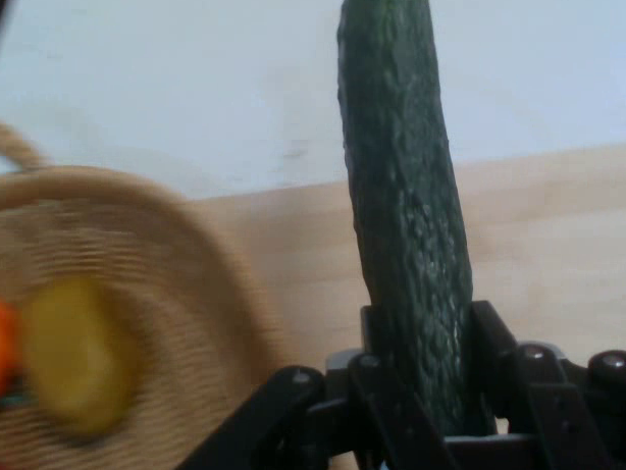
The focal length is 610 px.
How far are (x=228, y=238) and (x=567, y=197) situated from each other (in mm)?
210

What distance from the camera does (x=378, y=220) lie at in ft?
0.541

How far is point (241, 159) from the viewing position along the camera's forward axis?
1.397 feet

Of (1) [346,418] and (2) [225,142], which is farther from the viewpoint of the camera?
(2) [225,142]

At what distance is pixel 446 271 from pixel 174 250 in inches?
9.24

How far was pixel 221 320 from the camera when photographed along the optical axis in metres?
0.355

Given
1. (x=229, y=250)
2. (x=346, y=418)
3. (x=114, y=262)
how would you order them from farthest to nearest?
(x=114, y=262), (x=229, y=250), (x=346, y=418)

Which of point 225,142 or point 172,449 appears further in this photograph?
point 225,142

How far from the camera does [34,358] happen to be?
0.335 metres

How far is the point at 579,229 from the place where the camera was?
0.372 metres

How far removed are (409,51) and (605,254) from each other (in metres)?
0.248

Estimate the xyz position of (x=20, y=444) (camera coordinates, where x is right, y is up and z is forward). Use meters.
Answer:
(-0.164, -0.117, 0.350)

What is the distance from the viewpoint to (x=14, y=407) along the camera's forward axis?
35.7 cm

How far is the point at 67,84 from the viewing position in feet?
1.542

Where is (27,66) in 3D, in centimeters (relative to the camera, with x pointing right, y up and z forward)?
(-22.0, 13.0, 48.1)

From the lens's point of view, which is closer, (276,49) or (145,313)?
(145,313)

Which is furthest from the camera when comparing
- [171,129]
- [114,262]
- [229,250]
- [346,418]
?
[171,129]

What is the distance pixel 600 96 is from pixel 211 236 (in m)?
0.277

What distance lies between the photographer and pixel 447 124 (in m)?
0.418

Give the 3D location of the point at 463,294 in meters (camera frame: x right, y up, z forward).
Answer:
(0.041, -0.016, 0.166)

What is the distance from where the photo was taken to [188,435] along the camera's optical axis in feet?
1.122

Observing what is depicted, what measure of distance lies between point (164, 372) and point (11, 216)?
13.4 cm

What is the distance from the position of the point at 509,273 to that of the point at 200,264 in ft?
0.594
